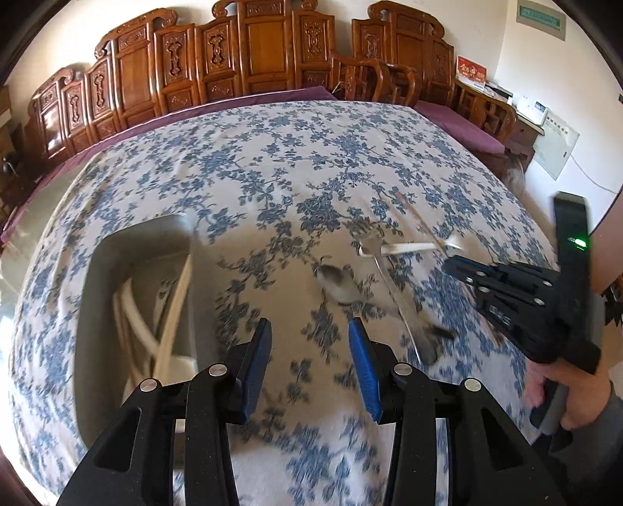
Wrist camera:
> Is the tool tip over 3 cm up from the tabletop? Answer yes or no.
Yes.
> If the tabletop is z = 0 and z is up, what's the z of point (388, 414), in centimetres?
10.9 cm.
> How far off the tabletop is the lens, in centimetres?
19.0 cm.
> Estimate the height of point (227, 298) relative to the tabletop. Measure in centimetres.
0.0 cm.
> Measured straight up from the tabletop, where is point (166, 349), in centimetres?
1.8 cm.
